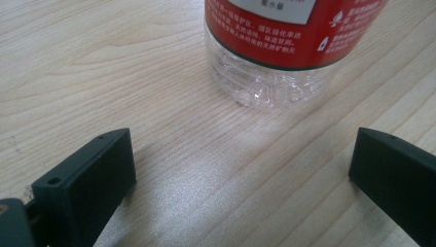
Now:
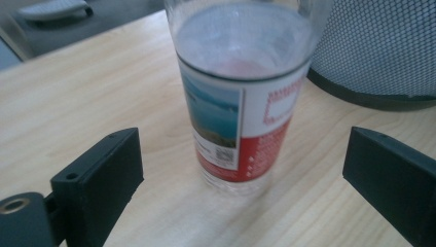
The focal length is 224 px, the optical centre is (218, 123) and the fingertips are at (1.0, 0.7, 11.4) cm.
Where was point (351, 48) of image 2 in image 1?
out of view
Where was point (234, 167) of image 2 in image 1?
[303, 16]
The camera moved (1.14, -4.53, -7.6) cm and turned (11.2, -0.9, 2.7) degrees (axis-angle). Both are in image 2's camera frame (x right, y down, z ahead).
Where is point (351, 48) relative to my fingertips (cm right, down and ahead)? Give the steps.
In image 1: out of view, so can't triangulate
Estimated depth ≈ 20.6 cm
Right of the camera ≈ 12.4 cm
Down from the camera ≈ -7.0 cm
From the fingertips = (right, down, depth) − fingertips = (12.4, -7.0, 20.6) − (1.0, 0.7, 11.4) = (11.4, -7.7, 9.2) cm
Between the fingers? no
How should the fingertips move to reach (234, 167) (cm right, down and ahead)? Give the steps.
In image 1: (303, 16)
Lens distortion: small
Corrected for the turn = (303, 16) rotated by (-11.2, 0.9, -2.7) degrees = (297, 62)
Parallax in y = 62 − 167 = -105 px
Pixels from centre = 62 − 123 = -61 px
Depth = (focal length × move down − pixels from centre × move ahead) / parallax = (224 × (-4.53) − (-61) × (-7.6)) / (-105) = (-1014.72 − 463.6) / (-105) = -1478.32 / (-105) = 14.1 cm
Right of the camera = (x − centre x) × depth / focal length = (234 − 218) × 14.1 / 224 = 1.0 cm
Down from the camera = (y − centre y) × depth / focal length = (167 − 123) × 14.1 / 224 = 2.8 cm
From the fingertips = (right, down, depth) − fingertips = (1.0, 2.8, 14.1) − (1.0, 0.7, 11.4) = (0.0, 2.1, 2.7) cm
Between the fingers? no
